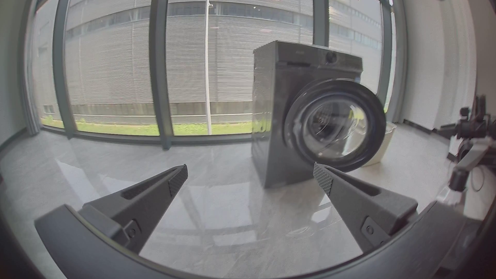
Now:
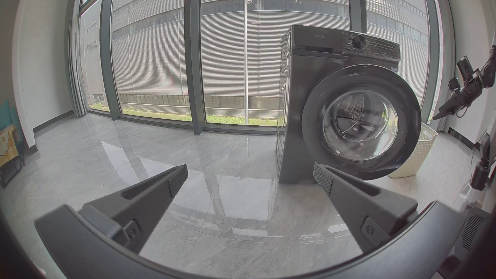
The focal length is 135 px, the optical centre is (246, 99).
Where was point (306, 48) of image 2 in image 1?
[287, 63]
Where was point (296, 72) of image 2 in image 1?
[278, 85]
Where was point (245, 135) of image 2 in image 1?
[217, 145]
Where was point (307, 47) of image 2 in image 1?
[289, 62]
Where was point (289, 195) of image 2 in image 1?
[276, 198]
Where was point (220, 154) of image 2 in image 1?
[196, 169]
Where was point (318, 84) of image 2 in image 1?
[298, 95]
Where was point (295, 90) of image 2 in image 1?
[278, 102]
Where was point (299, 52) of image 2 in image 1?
[281, 67]
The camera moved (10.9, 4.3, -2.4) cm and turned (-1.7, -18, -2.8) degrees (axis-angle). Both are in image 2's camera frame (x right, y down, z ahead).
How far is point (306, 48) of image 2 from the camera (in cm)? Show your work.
In image 1: (287, 63)
Lens distortion: too large to triangulate
Estimated depth ~ 47.7 cm
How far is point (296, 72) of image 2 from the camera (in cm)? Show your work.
In image 1: (278, 85)
Lens distortion: small
With the camera's turn undone = (278, 85) rotated by (1.7, 18, 2.8) degrees = (329, 82)
Shift in x = 329 - 296 = 33 px
Pixels from centre = 329 - 246 = 83 px
Depth = (focal length * move right - pixels from centre * move ahead) / shift = (135 * 10.9 - 83 * (-2.4)) / 33 = (1471.5 - (-199.2)) / 33 = 1670.7 / 33 = 50.6 cm
